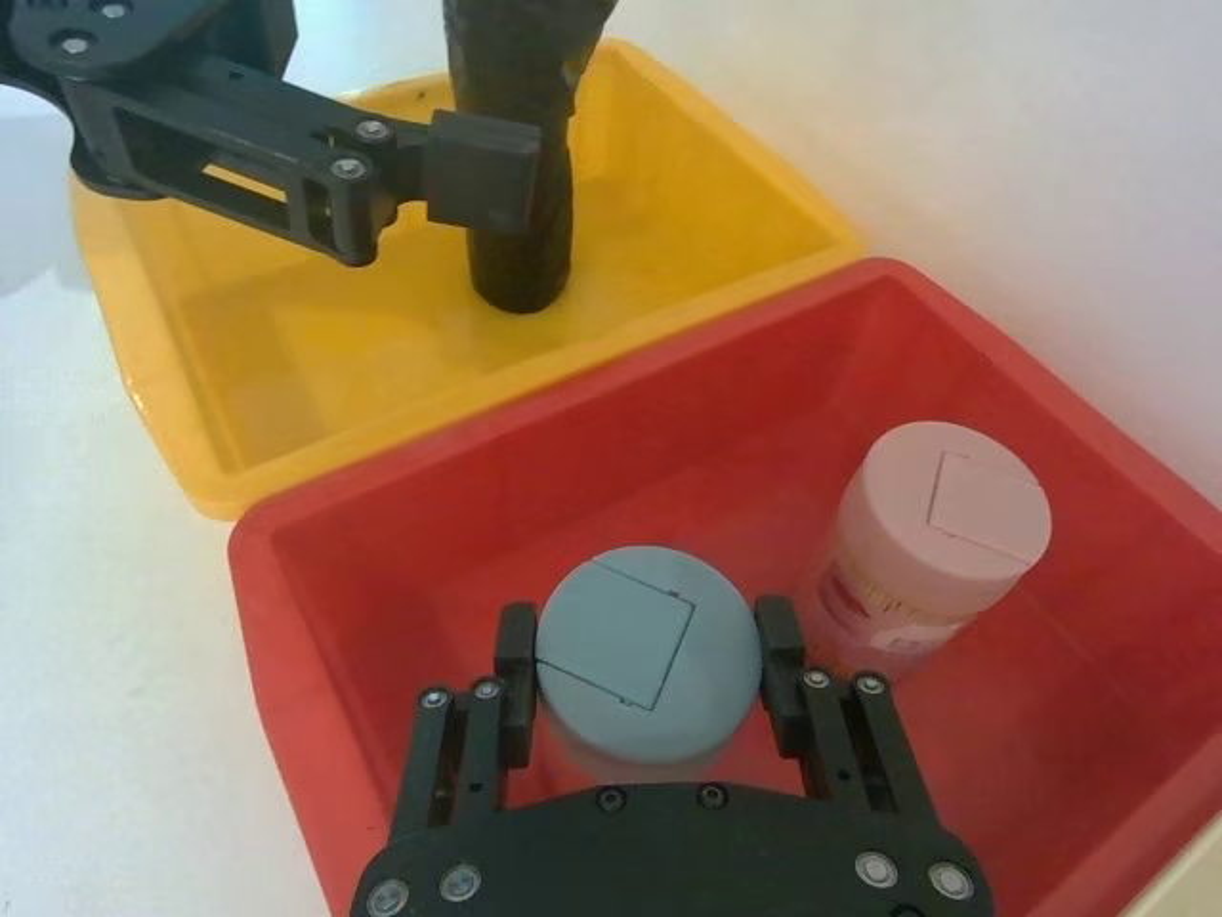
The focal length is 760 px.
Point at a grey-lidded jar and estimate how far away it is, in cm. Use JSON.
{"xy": [650, 652], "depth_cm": 16.3}
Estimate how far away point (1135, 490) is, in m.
0.223
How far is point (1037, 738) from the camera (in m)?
0.242
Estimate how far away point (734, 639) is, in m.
0.165
